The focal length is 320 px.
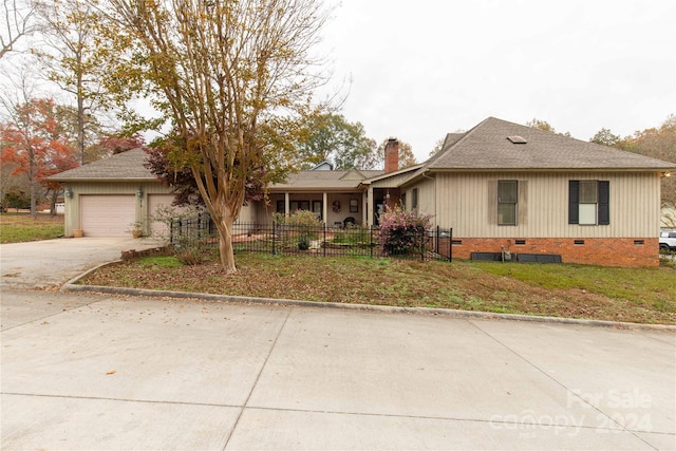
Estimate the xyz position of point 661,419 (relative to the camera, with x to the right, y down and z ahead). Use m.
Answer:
(2.84, 1.71, 2.84)

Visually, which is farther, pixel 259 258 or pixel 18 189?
pixel 18 189

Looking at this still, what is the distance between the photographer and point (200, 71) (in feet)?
22.1

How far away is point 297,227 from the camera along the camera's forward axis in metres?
12.6

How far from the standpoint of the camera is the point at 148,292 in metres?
6.30

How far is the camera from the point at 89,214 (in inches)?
610

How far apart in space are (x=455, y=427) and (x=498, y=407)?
579 millimetres

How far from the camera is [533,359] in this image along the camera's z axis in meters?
4.03

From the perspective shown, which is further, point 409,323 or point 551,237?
point 551,237

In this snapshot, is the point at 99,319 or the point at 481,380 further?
the point at 99,319

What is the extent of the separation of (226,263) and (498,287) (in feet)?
21.3

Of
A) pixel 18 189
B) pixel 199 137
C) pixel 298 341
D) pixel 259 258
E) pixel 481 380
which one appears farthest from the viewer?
pixel 18 189

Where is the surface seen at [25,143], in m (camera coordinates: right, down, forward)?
(-23.73, -6.26, 24.59)

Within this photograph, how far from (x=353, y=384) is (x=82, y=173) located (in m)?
17.7

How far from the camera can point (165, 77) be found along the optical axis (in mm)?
6340

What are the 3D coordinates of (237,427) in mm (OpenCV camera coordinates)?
(-770, 1541, 2471)

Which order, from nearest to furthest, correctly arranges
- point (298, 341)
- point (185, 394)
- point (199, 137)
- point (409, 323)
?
1. point (185, 394)
2. point (298, 341)
3. point (409, 323)
4. point (199, 137)

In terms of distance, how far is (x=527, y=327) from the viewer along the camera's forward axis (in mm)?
5367

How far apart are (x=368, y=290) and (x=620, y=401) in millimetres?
4284

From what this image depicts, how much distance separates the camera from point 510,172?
36.7 ft

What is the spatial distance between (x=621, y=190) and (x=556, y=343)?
9827mm

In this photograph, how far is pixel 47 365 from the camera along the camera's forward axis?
3320 millimetres

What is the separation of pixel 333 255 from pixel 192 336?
275 inches
